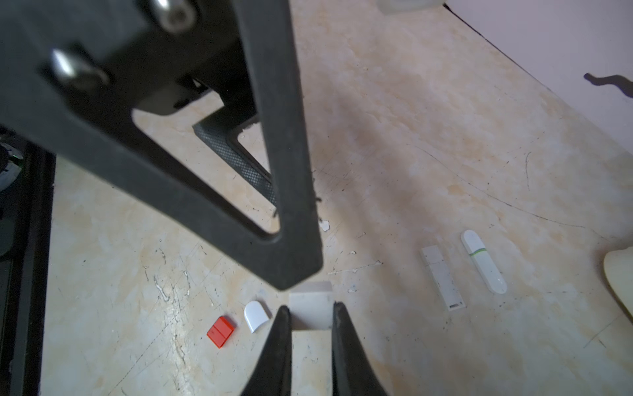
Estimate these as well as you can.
1. How far away does point <238, 377> sit from the point where this was shot?
about 181 millimetres
2. Camera-wise, point <539, 110> or the loose white rounded cap at <256, 315>, which is closer?
the loose white rounded cap at <256, 315>
3. How far is point <106, 259> from where the picture was taken?
about 215 millimetres
